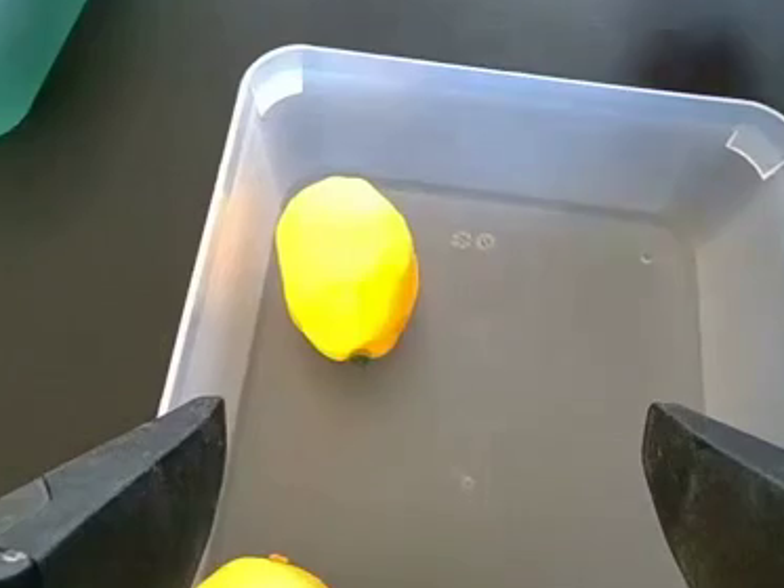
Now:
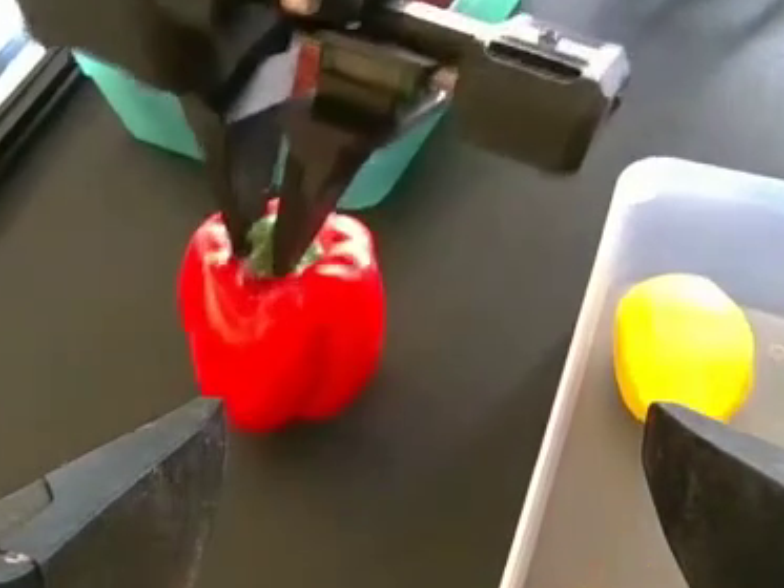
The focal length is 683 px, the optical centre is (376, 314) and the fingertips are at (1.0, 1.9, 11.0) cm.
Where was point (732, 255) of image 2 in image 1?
[390, 144]
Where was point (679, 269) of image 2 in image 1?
[335, 171]
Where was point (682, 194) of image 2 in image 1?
[329, 86]
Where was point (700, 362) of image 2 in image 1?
[354, 283]
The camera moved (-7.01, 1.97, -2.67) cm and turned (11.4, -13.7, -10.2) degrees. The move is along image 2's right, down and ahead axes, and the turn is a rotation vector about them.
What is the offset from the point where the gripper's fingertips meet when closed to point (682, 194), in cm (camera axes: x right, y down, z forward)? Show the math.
Same point in image 1: (329, 86)
Lens distortion: small
Corrected for the turn = (329, 86) rotated by (-11.4, 13.7, 10.2) degrees = (520, 236)
Parallax in x = 520 - 682 = -162 px
Pixels from centre = 520 - 376 = 144 px
Depth = (focal length * move right - pixels from centre * move ahead) / parallax = (683 * (-7.01) - 144 * (-2.67)) / (-162) = (-4787.83 - (-384.48)) / (-162) = -4403.35 / (-162) = 27.2 cm
Right of the camera = (x - centre x) * depth / focal length = (682 - 376) * 27.2 / 683 = 12.2 cm
Down from the camera = (y - centre y) * depth / focal length = (194 - 314) * 27.2 / 683 = -4.8 cm
Offset = (right, down, depth) - fingertips = (12.2, -4.8, 27.2) - (1.0, 1.9, 11.0) = (11.2, -6.7, 16.2) cm
Would closing now pinch that exact spot? no
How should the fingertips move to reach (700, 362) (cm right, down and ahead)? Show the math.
Same point in image 1: (354, 283)
Lens distortion: small
Corrected for the turn = (354, 283) rotated by (-11.4, 13.7, 10.2) degrees = (513, 432)
Parallax in x = 513 - 700 = -187 px
Pixels from centre = 513 - 376 = 137 px
Depth = (focal length * move right - pixels from centre * move ahead) / parallax = (683 * (-7.01) - 137 * (-2.67)) / (-187) = (-4787.83 - (-365.79)) / (-187) = -4422.04 / (-187) = 23.6 cm
Right of the camera = (x - centre x) * depth / focal length = (700 - 376) * 23.6 / 683 = 11.2 cm
Down from the camera = (y - centre y) * depth / focal length = (362 - 314) * 23.6 / 683 = 1.7 cm
Offset = (right, down, depth) - fingertips = (11.2, 1.7, 23.6) - (1.0, 1.9, 11.0) = (10.2, -0.2, 12.6) cm
Would closing now pinch that exact spot? no
